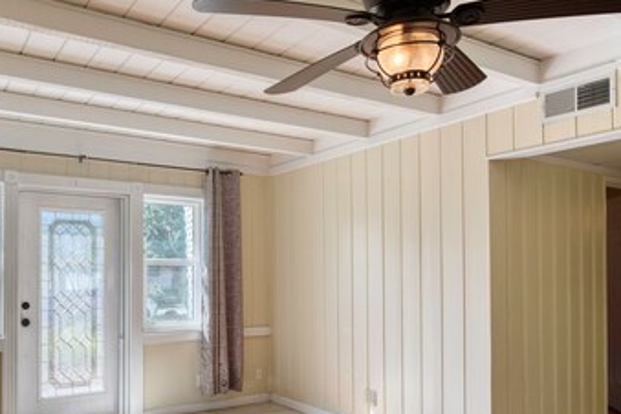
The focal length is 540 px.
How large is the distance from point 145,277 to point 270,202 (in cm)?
152

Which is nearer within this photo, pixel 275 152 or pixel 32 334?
pixel 32 334

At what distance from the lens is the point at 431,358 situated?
155 inches

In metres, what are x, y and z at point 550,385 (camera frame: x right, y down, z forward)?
(1.67, 1.28, 3.97)

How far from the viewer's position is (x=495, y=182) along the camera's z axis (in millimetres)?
3738

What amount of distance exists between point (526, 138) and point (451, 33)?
202cm

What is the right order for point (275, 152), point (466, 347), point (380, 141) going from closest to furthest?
point (466, 347), point (380, 141), point (275, 152)

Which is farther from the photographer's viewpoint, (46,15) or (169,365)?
(169,365)

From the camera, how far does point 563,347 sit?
13.5 feet

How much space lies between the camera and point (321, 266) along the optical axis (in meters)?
4.93

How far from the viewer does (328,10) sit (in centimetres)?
169

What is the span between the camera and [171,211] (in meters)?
5.06

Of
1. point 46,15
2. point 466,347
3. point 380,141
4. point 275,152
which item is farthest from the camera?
point 275,152

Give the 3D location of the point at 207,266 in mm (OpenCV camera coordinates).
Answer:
(-964, 559, 4944)

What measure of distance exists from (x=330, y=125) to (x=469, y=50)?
4.74 feet

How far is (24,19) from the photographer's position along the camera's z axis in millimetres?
2294

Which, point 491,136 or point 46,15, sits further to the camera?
point 491,136

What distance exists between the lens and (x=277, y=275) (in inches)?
215

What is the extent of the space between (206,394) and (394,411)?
1.79 meters

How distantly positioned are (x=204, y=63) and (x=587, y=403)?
373cm

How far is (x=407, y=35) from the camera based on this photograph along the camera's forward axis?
1.68 m

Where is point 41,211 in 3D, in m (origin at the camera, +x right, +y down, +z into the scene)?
(-2.23, 0.04, 4.28)

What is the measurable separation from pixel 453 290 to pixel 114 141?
2971 mm
